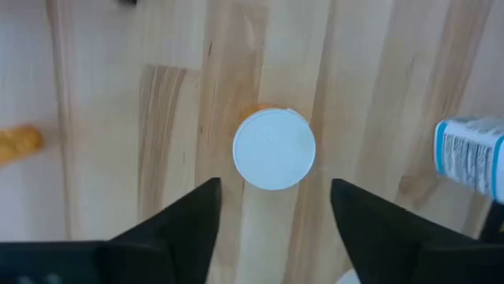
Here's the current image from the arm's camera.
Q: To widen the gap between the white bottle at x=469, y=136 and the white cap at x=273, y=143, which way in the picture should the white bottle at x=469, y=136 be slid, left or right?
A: Right
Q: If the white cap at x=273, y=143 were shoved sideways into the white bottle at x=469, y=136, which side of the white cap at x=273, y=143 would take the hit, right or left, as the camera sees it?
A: Right
